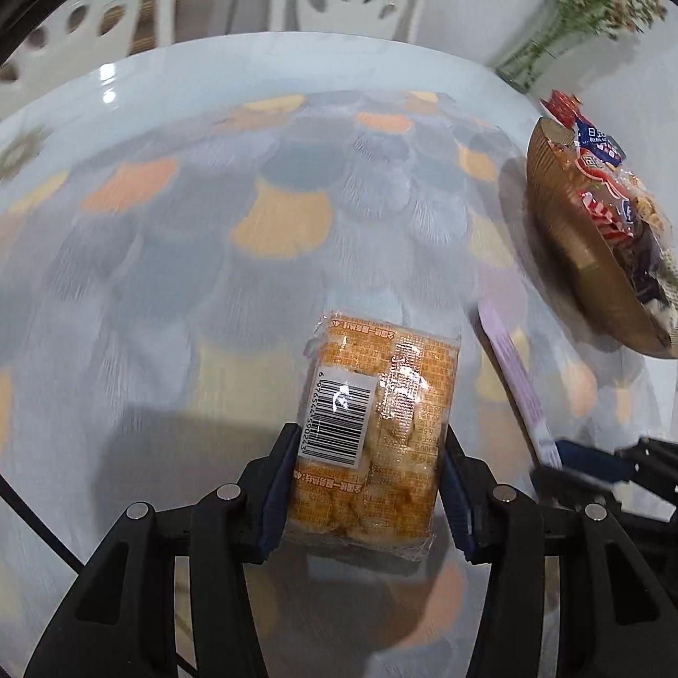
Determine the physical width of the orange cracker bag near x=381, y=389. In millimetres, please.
I'd estimate 44 millimetres.
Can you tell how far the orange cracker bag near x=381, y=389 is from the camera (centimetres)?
Roughly 10.2 centimetres.
